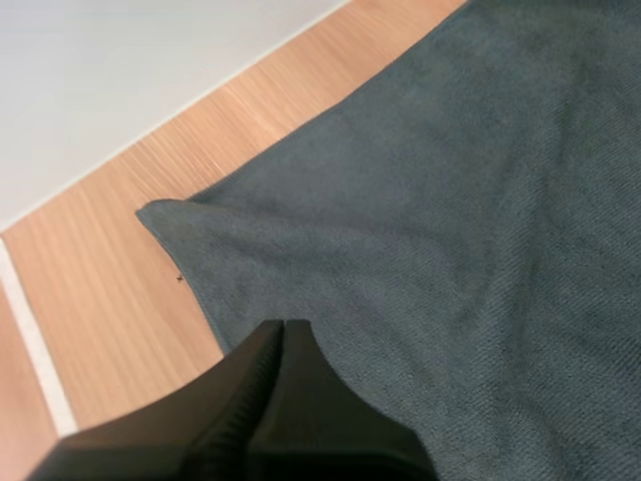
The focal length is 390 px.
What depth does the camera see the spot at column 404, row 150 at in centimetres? Roughly 25.7 cm
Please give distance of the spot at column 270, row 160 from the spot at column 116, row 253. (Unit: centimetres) Roughly 12.4 cm
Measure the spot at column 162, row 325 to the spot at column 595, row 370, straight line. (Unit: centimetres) Roughly 25.1 cm
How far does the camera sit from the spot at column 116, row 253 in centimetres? Roughly 26.6 cm
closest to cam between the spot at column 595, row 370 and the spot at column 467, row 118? The spot at column 595, row 370
